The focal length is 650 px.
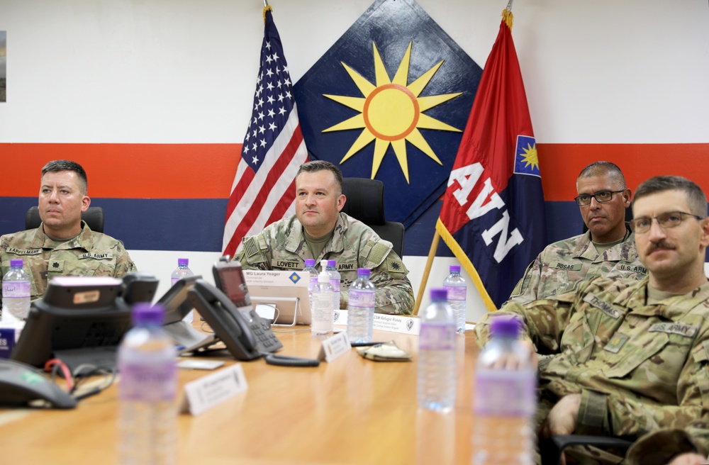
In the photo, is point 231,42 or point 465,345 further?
point 231,42

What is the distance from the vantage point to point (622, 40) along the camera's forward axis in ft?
13.2

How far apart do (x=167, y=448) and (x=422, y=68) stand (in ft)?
12.0

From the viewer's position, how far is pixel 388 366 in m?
1.76

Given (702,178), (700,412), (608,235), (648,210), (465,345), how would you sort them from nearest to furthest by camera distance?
(700,412), (648,210), (465,345), (608,235), (702,178)

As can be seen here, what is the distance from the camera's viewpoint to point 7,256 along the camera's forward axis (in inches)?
120

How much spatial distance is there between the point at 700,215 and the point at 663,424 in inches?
25.2

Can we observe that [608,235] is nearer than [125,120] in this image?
Yes

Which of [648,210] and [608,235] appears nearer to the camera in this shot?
[648,210]

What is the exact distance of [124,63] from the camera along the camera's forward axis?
15.1 ft

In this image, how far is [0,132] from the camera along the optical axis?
471cm

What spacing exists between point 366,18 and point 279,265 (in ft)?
6.52

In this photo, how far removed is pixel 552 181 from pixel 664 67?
0.96 m

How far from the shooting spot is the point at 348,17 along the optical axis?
432 centimetres

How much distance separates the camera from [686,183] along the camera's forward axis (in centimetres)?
183

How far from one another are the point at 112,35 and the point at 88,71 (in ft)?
1.02

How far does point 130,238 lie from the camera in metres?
4.59

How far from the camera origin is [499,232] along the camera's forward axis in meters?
3.96

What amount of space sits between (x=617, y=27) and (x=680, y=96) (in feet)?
1.88

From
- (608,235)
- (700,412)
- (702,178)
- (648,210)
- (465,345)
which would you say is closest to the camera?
(700,412)

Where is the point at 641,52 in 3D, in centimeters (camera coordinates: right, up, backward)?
(178, 112, -401)

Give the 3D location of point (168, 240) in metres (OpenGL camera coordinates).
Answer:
(-1.31, -0.06, -4.55)

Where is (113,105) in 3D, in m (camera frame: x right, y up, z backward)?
(-1.72, 0.91, -4.60)
